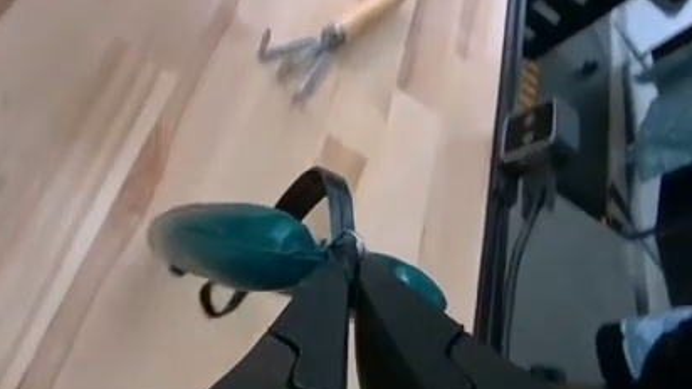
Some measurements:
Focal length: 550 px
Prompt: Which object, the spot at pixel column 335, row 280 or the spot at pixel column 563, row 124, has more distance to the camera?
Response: The spot at pixel column 563, row 124 lies farther out.

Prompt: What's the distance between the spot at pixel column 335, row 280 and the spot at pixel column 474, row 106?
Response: About 0.373 m.

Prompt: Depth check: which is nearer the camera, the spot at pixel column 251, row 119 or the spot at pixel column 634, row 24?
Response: The spot at pixel column 251, row 119 is closer.

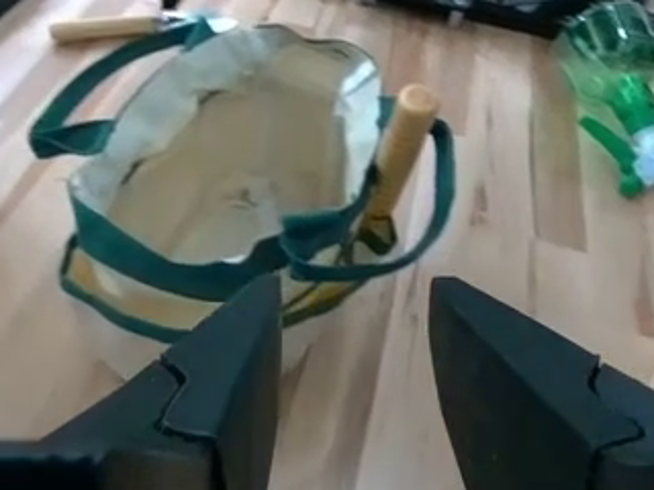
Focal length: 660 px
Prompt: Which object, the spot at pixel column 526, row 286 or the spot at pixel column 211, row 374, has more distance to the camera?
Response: The spot at pixel column 526, row 286 lies farther out.

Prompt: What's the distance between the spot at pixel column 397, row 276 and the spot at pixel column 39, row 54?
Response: About 0.377 m.

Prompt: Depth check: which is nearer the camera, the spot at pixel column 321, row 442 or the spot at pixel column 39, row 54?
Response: The spot at pixel column 321, row 442 is closer.

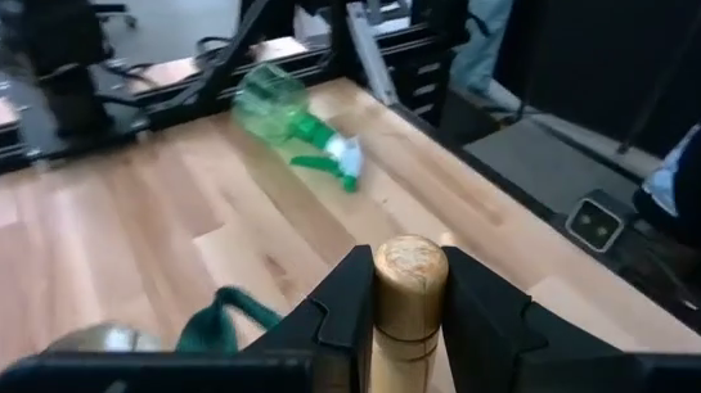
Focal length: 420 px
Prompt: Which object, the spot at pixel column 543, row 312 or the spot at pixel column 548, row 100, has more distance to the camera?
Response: The spot at pixel column 548, row 100 lies farther out.

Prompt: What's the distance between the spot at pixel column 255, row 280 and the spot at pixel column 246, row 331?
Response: About 0.051 m.

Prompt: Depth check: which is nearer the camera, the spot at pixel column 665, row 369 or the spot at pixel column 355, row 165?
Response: The spot at pixel column 665, row 369 is closer.

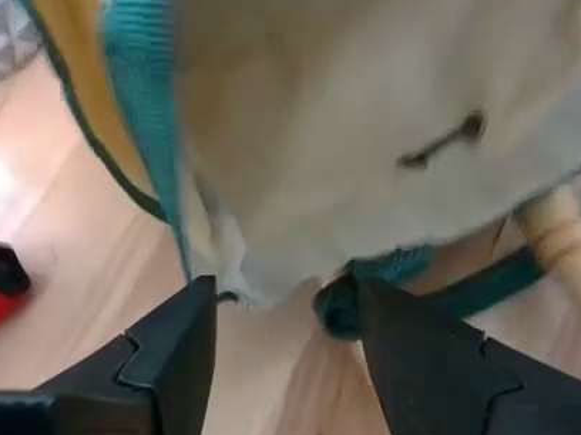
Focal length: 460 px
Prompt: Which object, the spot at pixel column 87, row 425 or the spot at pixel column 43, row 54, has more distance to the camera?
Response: The spot at pixel column 43, row 54 lies farther out.

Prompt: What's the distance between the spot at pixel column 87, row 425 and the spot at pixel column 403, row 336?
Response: About 0.057 m.

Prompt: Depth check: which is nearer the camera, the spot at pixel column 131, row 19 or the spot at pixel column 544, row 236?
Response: The spot at pixel column 131, row 19 is closer.

